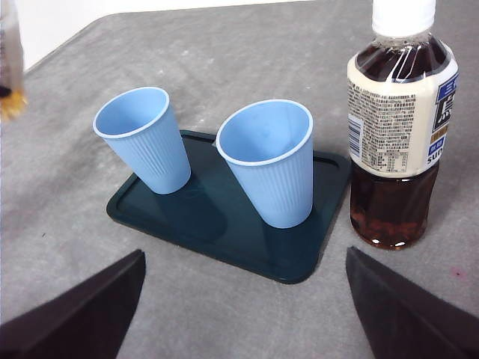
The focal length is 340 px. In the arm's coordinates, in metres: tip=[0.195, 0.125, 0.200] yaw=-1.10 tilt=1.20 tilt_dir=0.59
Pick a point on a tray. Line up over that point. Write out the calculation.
Tray: at (225, 225)
Spot straight below the gripper: below the picture
Offset right in the picture ≈ -0.070 m
Offset up in the picture ≈ 0.153 m
Picture right, in the arm's axes = (cos(yaw), sin(yaw)) = (cos(-1.10), sin(-1.10)) = (0.454, -0.891)
Picture up, in the arm's axes = (-sin(yaw), cos(yaw)) = (0.891, 0.454)
Move = offset right × picture right + offset up × picture up = -0.070 × (0.454, -0.891) + 0.153 × (0.891, 0.454) = (0.105, 0.132) m
New position = tip + move = (0.195, 0.125) + (0.105, 0.132) = (0.300, 0.257) m
Distance to move = √(0.105² + 0.132²) = 0.169 m
Lined up before the move (within 0.02 m)? 0.169 ≥ 0.02, so no
